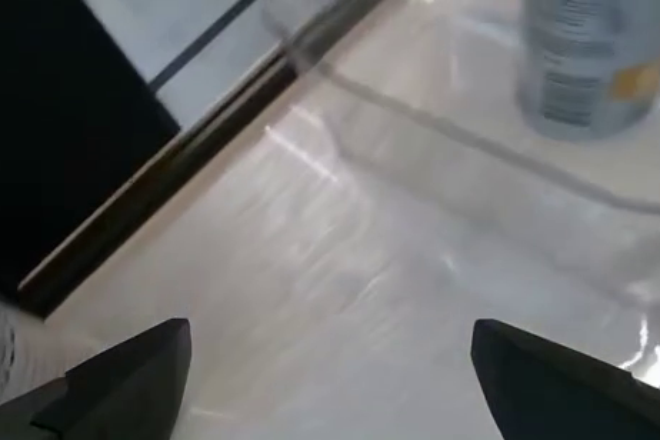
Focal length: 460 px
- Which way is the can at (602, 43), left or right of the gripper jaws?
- right
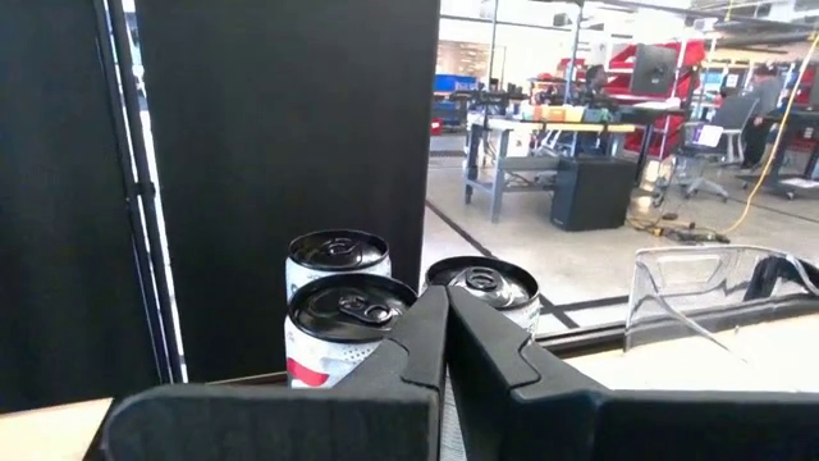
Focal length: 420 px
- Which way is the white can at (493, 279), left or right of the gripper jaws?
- right
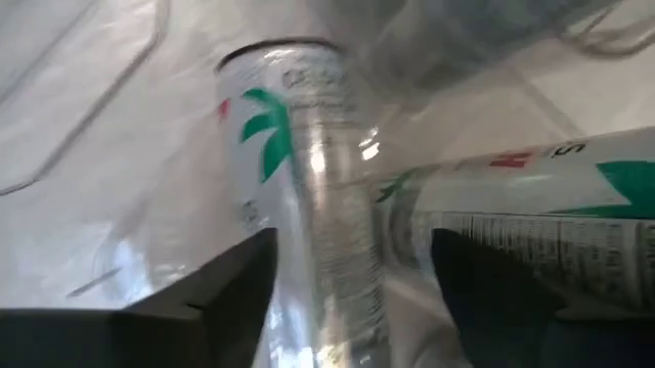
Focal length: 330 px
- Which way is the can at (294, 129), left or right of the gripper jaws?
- left
